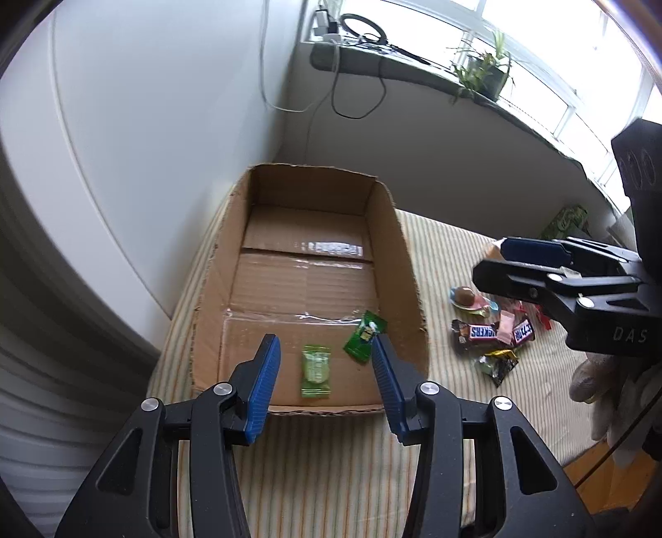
Prompt: distance camera point (x=268, y=351)
Response: around 3.9 inches

Prompt: Can you tell if point (x=381, y=80) is closer to the camera than point (x=240, y=318)?
Response: no

Prompt: In this picture, how far from the camera is point (x=239, y=430)?
Response: around 2.5 inches

